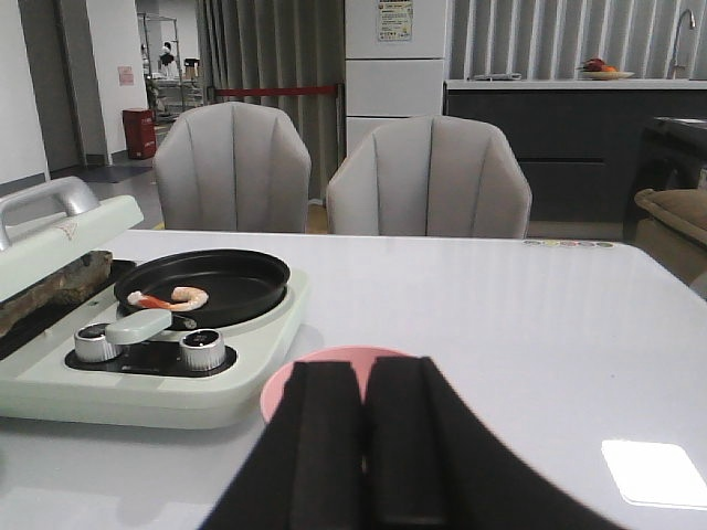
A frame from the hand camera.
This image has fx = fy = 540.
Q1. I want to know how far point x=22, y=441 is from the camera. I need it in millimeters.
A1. Around 416 millimetres

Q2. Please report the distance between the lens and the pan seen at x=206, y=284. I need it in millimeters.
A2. Around 574 millimetres

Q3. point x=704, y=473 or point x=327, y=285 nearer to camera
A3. Point x=704, y=473

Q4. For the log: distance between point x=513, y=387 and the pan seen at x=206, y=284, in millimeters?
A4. Around 322 millimetres

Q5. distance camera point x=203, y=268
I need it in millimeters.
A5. Around 599 millimetres

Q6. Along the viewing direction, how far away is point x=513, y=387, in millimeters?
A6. Around 490 millimetres

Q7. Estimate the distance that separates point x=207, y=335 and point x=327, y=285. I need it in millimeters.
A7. Around 310 millimetres

